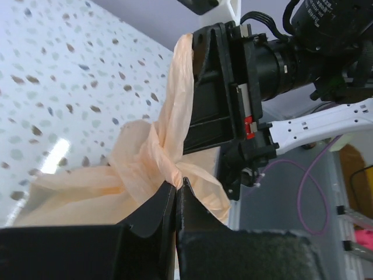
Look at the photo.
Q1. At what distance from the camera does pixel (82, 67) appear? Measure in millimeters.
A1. I'd estimate 487 mm.

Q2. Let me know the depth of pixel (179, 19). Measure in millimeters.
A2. It's 615 mm away.

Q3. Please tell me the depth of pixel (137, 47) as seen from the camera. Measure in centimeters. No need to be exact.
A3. Maybe 60 cm.

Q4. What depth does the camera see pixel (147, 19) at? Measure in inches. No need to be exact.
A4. Somewhere near 25 in.

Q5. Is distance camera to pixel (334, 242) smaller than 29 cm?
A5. No

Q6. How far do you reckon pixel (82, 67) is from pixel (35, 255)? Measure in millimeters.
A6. Roughly 532 mm.

